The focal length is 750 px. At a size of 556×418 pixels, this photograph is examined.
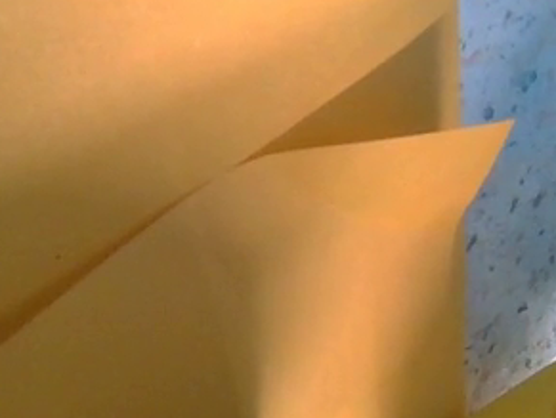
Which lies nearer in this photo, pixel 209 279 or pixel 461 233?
pixel 209 279

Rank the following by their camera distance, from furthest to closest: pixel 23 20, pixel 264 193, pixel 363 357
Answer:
pixel 363 357 → pixel 264 193 → pixel 23 20

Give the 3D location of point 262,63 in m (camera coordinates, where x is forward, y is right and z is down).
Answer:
(0.071, -0.002, -0.014)

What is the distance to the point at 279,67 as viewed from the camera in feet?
0.240

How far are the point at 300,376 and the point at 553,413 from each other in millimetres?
42

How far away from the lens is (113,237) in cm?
6.6

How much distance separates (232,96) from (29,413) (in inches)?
1.36

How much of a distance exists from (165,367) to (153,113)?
0.026 metres

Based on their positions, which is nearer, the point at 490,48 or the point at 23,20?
the point at 23,20

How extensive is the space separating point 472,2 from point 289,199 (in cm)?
3.4

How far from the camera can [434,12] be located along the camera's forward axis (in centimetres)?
8.6

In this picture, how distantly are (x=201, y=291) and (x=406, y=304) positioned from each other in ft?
0.116

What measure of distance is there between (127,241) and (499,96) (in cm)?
5.8

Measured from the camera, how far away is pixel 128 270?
68mm

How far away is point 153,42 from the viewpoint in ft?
0.207

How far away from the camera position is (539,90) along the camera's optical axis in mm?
107

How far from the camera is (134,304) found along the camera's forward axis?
0.069m

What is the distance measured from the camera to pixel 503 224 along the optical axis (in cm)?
11.2

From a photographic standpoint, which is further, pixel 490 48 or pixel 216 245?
pixel 490 48

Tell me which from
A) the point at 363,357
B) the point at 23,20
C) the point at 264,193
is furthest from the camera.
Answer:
the point at 363,357

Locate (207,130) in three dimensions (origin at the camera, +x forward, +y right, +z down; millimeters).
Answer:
(70, -7, -7)

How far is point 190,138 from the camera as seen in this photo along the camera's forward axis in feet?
0.225

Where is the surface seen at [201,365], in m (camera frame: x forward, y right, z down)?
(0.078, -0.008, 0.017)
